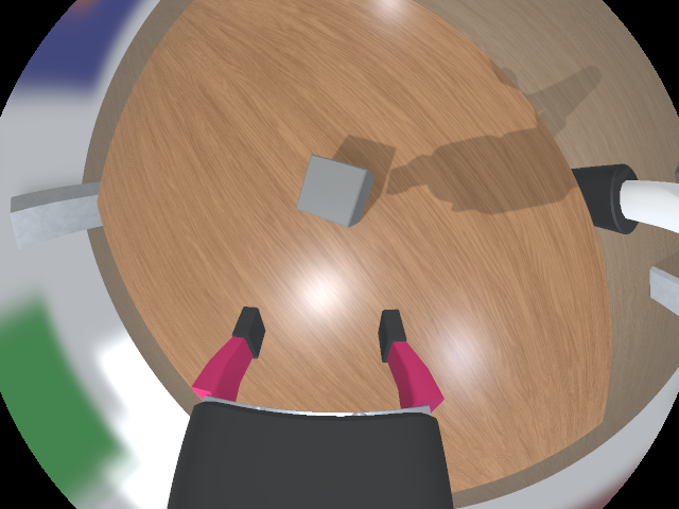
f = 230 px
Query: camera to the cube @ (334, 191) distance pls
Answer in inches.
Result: Somewhere near 7.3 inches.
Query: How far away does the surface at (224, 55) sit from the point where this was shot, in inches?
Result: Around 8.9 inches.
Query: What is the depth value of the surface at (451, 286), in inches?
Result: About 8.9 inches.
